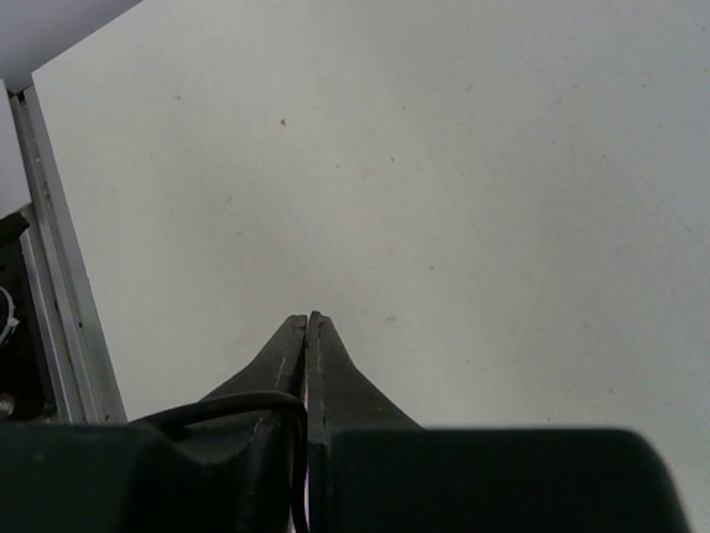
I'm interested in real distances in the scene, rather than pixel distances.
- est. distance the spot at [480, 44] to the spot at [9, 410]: 46.8 cm.
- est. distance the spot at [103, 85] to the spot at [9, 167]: 12.3 cm.
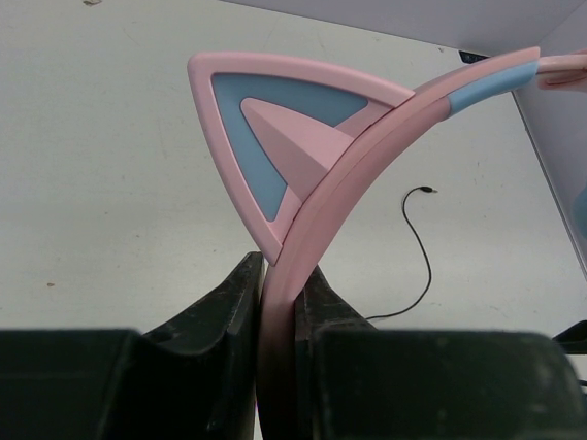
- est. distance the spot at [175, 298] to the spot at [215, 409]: 44.8 cm.
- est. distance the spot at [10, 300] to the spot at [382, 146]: 47.6 cm.
